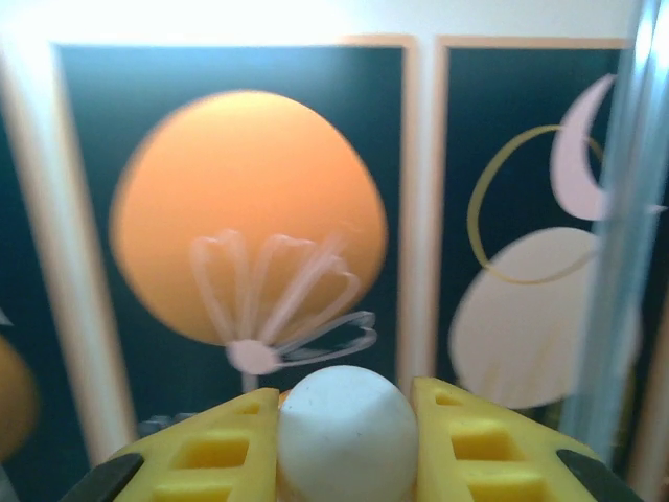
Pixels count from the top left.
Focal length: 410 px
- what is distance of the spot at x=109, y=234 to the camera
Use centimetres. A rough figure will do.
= 39
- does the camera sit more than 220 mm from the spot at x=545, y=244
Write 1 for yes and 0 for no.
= 1
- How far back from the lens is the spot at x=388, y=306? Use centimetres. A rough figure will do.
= 47
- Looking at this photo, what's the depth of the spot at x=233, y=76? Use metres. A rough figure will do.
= 0.37
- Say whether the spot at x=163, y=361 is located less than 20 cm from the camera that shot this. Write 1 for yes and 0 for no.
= 0
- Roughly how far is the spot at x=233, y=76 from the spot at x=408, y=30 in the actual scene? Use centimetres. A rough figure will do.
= 17
